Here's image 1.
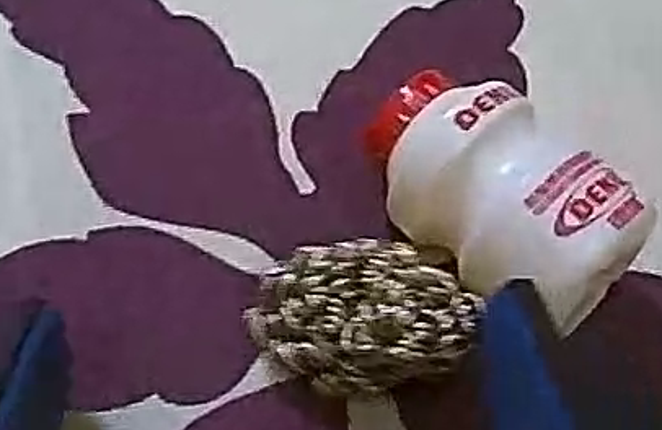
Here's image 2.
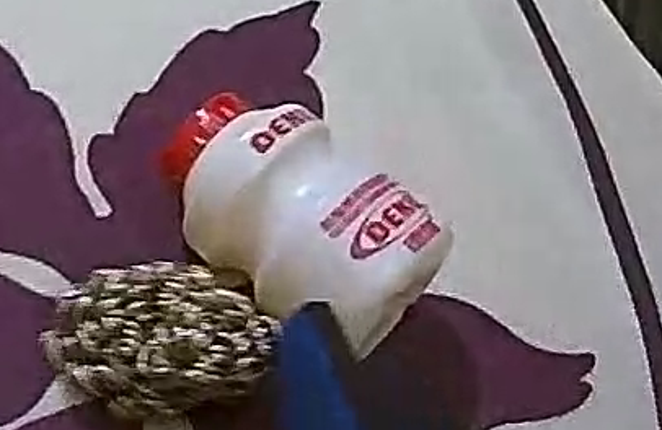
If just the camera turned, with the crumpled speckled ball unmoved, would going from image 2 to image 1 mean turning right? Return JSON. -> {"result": "no"}
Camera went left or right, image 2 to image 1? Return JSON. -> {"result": "left"}
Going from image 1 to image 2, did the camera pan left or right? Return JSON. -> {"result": "right"}
